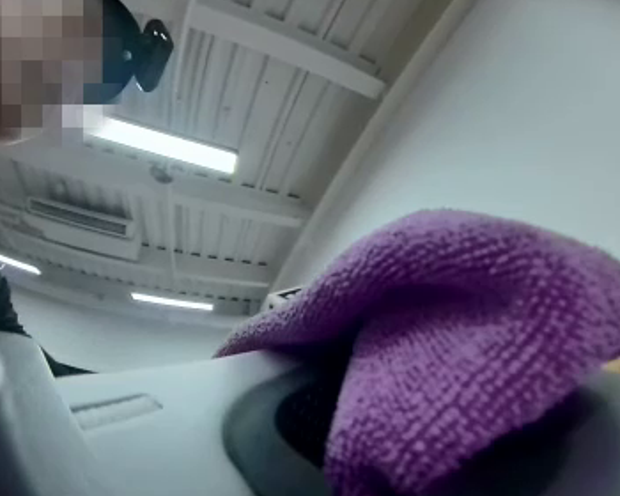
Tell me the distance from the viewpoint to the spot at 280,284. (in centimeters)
379.4 cm
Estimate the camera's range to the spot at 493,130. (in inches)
33.8 in
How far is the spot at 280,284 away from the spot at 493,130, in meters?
3.289 m
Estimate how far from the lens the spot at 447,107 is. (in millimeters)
1128 mm
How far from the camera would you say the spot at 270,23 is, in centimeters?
136.0 cm
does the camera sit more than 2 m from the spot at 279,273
yes
